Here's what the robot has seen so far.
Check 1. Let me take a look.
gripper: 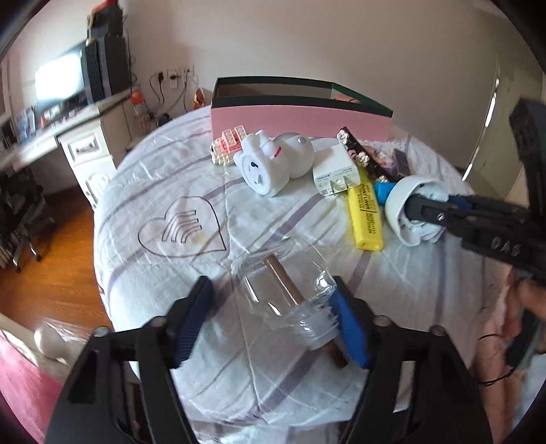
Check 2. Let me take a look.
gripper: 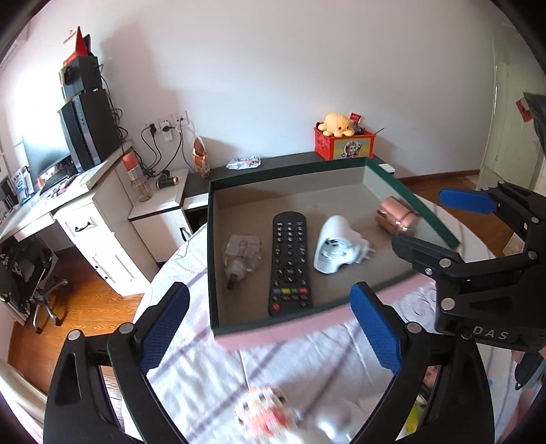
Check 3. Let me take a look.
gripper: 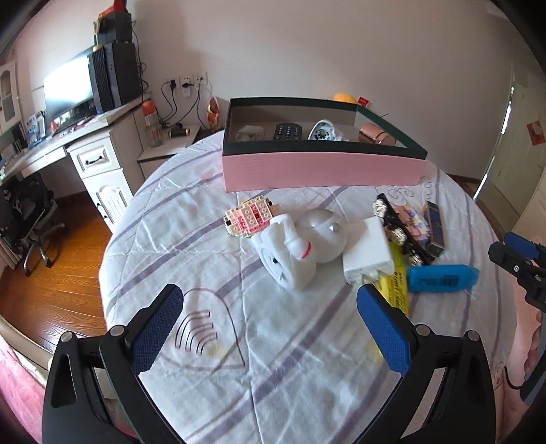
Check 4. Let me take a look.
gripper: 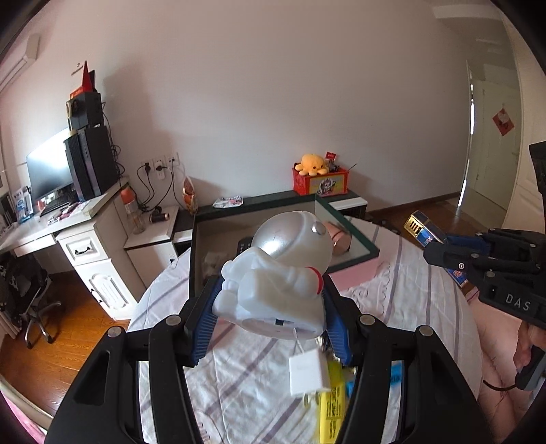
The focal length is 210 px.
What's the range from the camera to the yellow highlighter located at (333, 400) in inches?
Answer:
6.0 inches.
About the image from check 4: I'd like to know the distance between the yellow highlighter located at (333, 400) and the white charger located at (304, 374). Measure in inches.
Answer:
1.7 inches.
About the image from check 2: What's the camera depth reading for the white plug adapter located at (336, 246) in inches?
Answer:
8.6 inches.
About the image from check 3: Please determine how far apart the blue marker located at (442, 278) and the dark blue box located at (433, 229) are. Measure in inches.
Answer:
2.7 inches.
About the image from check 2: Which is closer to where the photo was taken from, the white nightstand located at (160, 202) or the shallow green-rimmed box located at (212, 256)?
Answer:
The shallow green-rimmed box.
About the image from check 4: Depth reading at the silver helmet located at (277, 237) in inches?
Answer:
3.8 inches.
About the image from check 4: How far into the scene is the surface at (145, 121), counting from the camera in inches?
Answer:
39.3 inches.
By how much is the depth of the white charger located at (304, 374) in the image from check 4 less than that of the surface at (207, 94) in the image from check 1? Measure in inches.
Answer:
36.6 inches.
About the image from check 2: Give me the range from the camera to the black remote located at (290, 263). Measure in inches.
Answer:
9.0 inches.
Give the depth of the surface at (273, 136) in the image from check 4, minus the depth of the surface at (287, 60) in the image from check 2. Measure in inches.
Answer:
14.5 inches.
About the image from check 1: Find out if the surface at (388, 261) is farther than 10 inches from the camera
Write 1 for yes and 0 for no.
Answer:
0
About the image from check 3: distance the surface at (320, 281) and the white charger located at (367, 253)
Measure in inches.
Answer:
1.6 inches.
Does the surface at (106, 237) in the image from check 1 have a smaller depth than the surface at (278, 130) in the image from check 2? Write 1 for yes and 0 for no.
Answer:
1
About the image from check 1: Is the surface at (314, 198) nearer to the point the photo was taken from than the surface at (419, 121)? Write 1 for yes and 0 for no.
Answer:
1
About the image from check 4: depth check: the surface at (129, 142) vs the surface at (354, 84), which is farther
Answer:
The surface at (354, 84).
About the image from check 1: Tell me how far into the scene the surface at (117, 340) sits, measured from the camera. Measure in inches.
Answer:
2.4 inches.
